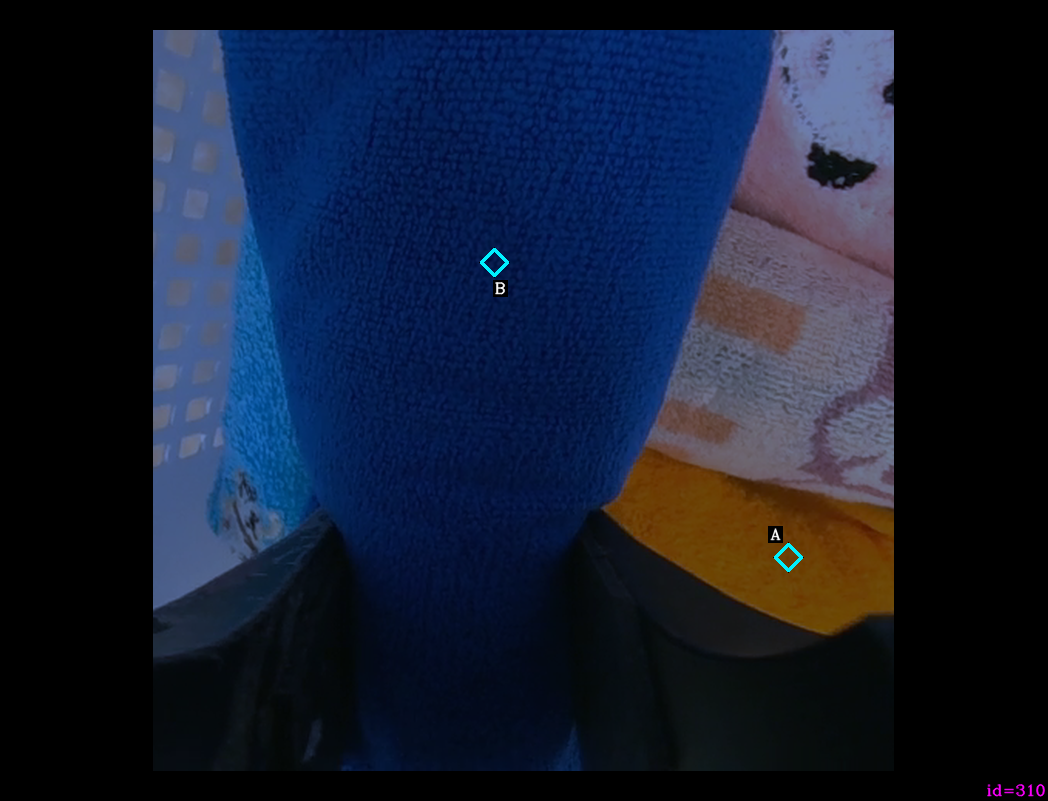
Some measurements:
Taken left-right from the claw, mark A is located 80 mm right.
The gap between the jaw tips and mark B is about 75 mm.
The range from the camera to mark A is 168 mm.
